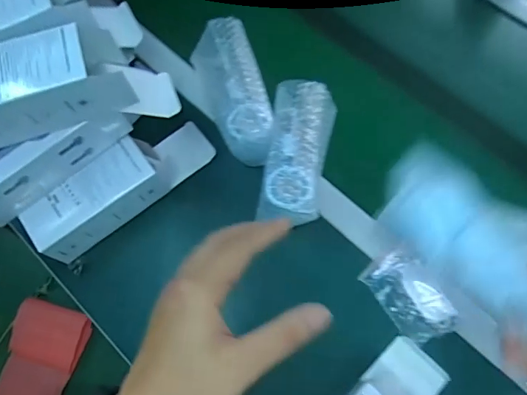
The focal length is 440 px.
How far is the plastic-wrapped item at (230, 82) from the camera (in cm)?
59.7
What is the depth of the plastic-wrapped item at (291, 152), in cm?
56.9
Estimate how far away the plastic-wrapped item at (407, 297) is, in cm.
53.1
